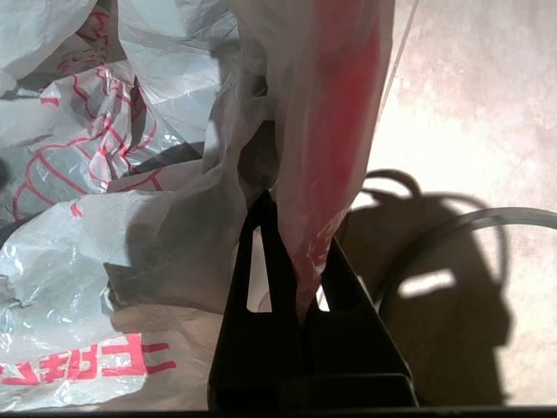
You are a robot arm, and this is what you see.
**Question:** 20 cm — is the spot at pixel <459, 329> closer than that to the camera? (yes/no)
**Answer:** No

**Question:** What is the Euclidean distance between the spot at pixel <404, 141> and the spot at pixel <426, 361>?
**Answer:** 23.6 cm

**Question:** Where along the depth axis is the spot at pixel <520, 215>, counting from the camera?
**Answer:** 37.7 cm

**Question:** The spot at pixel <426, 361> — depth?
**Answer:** 41.4 cm

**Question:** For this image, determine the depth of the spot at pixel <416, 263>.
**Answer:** 39.5 cm

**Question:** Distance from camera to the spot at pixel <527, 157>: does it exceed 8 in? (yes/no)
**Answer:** Yes

